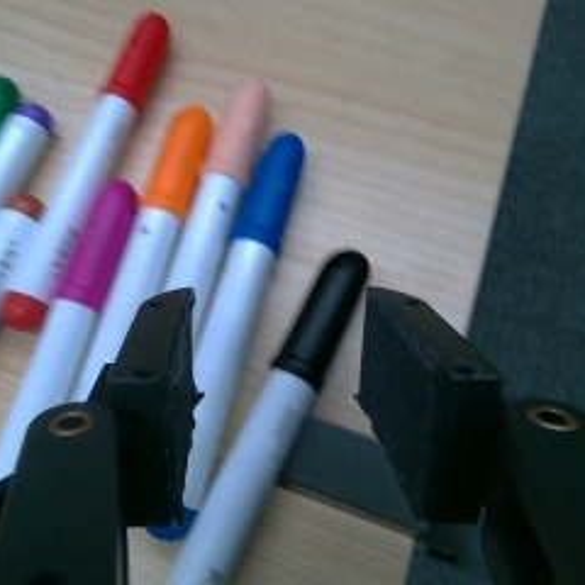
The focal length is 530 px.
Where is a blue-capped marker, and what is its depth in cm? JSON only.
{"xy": [257, 235], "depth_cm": 17.5}
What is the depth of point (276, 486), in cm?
15.6
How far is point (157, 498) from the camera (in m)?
0.075
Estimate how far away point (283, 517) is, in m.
0.153
